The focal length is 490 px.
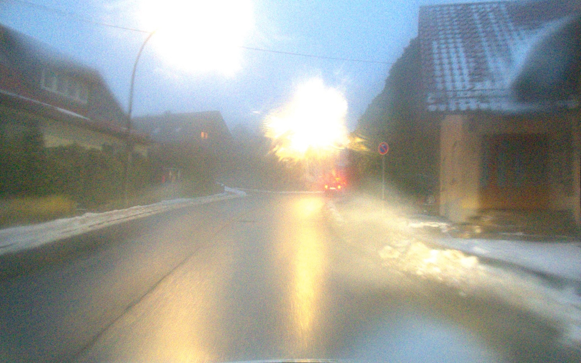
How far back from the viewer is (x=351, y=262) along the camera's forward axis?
9.20m

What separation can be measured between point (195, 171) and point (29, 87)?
1294cm

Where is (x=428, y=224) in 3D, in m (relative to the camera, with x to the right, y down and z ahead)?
(3.99, 1.30, 14.59)

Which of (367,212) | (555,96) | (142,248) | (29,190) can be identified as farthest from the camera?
(367,212)

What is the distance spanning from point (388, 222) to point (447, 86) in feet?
16.1

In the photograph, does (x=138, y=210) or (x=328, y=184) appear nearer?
(x=138, y=210)

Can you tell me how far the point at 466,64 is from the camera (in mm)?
13505

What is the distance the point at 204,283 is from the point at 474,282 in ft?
12.7

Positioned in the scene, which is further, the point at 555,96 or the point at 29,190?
the point at 29,190

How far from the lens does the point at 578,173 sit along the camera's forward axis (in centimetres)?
1189

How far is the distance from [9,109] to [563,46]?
675 inches

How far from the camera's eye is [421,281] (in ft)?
25.4

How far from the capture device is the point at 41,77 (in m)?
19.6

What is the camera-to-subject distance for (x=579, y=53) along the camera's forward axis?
38.8 ft

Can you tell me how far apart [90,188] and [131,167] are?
11.6ft

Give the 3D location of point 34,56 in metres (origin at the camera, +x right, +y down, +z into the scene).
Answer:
(-10.06, -4.49, 18.83)

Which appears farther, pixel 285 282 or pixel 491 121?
pixel 491 121

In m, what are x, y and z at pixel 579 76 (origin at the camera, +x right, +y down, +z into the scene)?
(6.90, -2.35, 11.86)

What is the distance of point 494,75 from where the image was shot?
12.1 m

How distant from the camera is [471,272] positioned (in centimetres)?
770

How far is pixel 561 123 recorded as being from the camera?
1312 cm

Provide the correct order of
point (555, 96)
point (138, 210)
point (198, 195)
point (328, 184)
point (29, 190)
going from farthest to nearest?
1. point (328, 184)
2. point (198, 195)
3. point (138, 210)
4. point (29, 190)
5. point (555, 96)

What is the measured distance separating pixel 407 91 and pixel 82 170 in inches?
711
